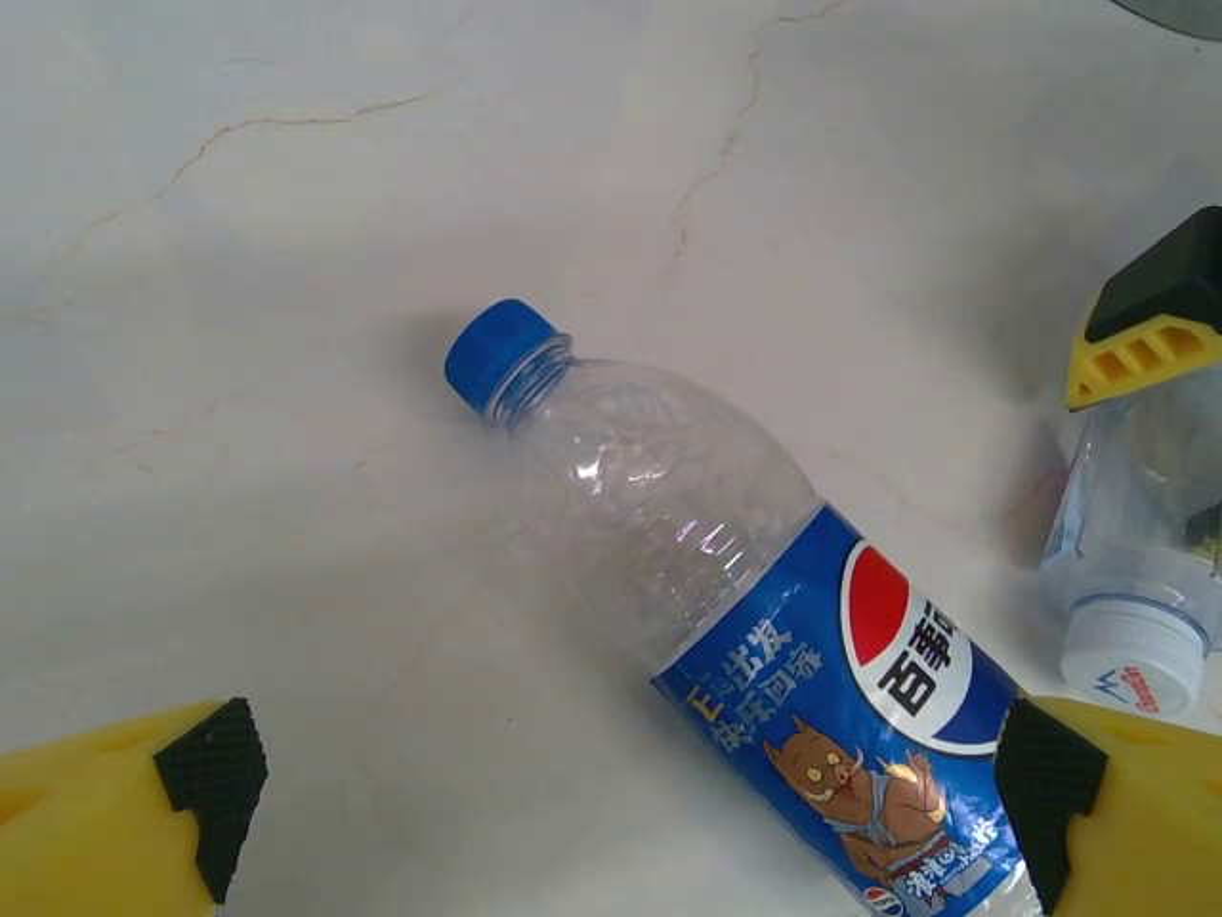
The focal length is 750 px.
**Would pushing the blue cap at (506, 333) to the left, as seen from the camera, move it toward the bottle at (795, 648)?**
No

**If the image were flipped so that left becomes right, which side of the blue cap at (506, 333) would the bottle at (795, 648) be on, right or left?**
Left

